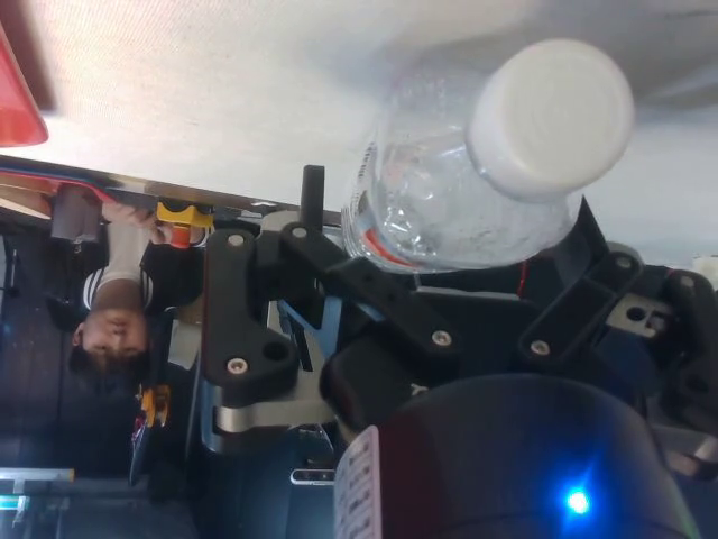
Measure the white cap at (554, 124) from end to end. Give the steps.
Actual size ≈ 3.1 cm
Opposite edges: (510, 60), (593, 181)
Size in pixels = √((593 - 510)² + (181 - 60)²) = 147 px
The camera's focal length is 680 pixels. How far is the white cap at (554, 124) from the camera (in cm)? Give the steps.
Depth = focal length × actual size / size in pixels = 680 × 3.1 / 147 = 14.3 cm
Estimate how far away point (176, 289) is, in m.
1.97
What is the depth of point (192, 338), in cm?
346.5
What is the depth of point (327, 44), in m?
0.21
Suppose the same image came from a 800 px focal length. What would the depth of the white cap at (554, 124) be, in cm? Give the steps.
Depth = focal length × actual size / size in pixels = 800 × 3.1 / 147 = 16.9 cm
